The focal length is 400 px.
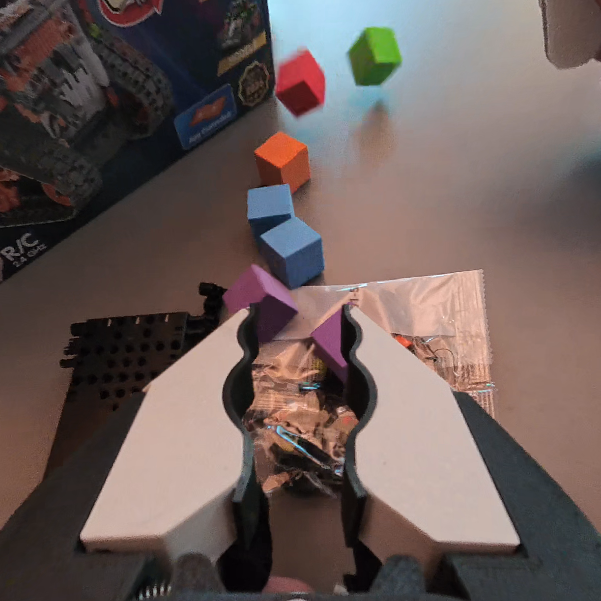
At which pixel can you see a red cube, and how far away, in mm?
(300,82), 284 mm

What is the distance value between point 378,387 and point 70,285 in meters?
0.24

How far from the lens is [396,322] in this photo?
0.21 metres

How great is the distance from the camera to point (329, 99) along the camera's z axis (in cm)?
33.8

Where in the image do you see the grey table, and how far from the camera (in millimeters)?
(468, 186), 265 millimeters

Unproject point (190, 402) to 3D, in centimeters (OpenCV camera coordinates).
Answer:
(-2.5, 2.4, 8.8)

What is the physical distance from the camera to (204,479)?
2.69 inches

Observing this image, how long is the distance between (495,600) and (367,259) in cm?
20.4

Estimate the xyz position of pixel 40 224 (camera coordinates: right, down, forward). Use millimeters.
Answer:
(-169, -46, 267)

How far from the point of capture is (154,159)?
301 mm

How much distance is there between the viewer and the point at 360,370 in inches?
3.91

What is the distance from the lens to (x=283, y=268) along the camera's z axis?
22.2 cm

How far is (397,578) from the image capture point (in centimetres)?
5.2

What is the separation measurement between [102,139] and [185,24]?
0.09 meters

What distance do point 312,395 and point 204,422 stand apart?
0.12 meters

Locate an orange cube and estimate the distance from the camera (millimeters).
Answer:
[281,161], 264 millimeters

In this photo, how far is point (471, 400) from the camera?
88mm

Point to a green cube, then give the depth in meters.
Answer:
[375, 55], 0.299 meters
